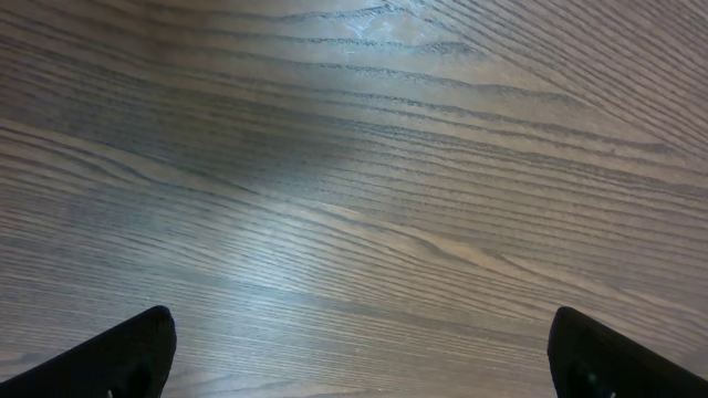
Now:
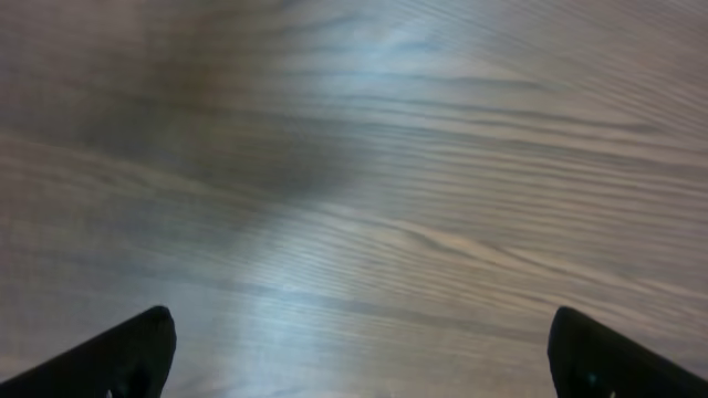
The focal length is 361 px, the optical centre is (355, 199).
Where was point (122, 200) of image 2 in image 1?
[111, 191]
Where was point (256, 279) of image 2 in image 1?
[253, 278]
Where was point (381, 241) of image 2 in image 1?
[386, 245]
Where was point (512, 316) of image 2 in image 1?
[504, 320]
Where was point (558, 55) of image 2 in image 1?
[589, 68]
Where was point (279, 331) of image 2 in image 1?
[273, 328]
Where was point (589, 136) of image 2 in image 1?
[605, 152]
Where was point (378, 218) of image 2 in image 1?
[386, 222]
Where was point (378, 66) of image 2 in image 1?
[404, 65]
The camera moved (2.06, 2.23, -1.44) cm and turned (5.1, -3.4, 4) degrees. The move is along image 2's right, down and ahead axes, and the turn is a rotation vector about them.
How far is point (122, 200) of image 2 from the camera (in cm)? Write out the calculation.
In image 1: (111, 191)
Lens distortion: small
Corrected for the turn = (111, 191) rotated by (-5.1, 3.4, -4) degrees = (141, 239)
Shift in y = 239 - 200 = 39 px
Pixels from centre = 239 - 199 = 40 px
Depth = (focal length * move down - pixels from centre * move ahead) / shift = (361 * 2.23 - 40 * (-1.44)) / 39 = (805.03 - (-57.6)) / 39 = 862.63 / 39 = 22.1 cm
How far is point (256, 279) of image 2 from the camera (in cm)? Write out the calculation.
In image 1: (253, 278)
Lens distortion: small
Corrected for the turn = (253, 278) rotated by (-5.1, 3.4, -4) degrees = (280, 317)
Shift in y = 317 - 279 = 38 px
Pixels from centre = 317 - 199 = 118 px
Depth = (focal length * move down - pixels from centre * move ahead) / shift = (361 * 2.23 - 118 * (-1.44)) / 38 = (805.03 - (-169.92)) / 38 = 974.95 / 38 = 25.7 cm
